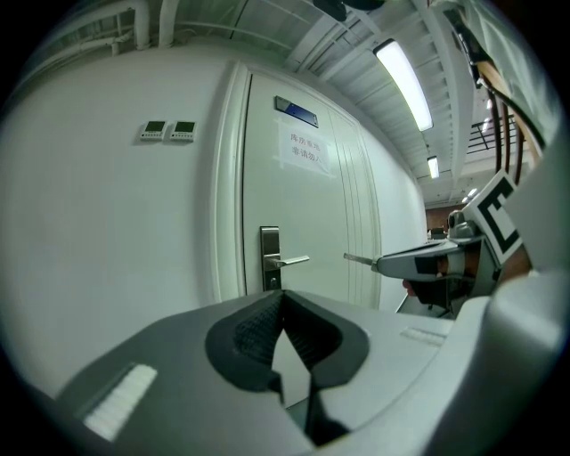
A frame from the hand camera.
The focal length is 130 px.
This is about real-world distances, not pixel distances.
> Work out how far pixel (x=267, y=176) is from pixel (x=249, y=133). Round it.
20 cm
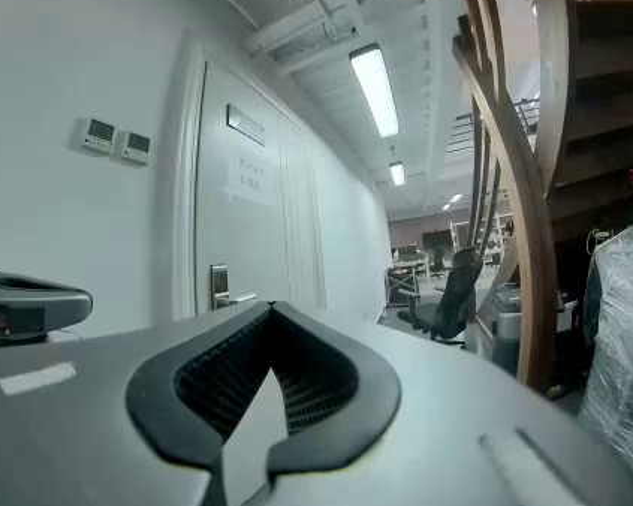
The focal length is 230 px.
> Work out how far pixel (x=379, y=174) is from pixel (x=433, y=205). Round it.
131 cm
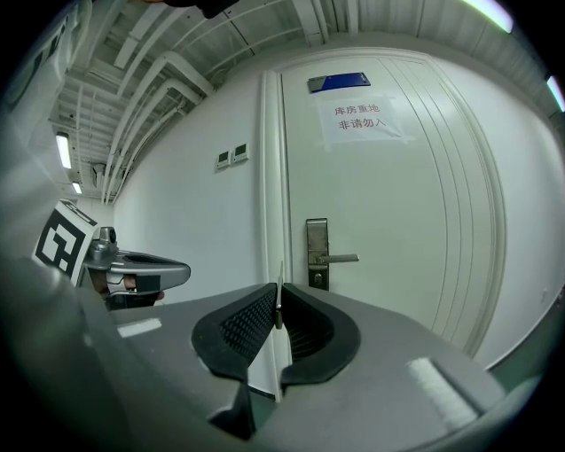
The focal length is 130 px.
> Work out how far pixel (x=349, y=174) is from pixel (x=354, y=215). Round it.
14 cm
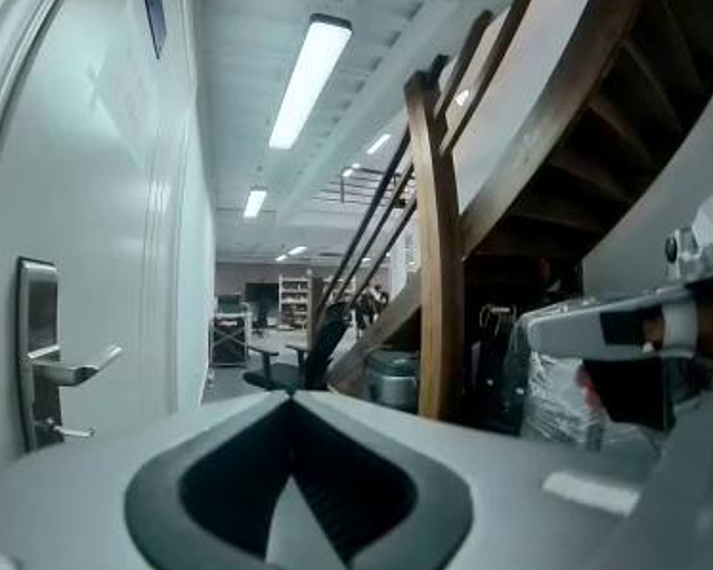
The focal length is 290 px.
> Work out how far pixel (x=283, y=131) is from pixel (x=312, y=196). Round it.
157 cm
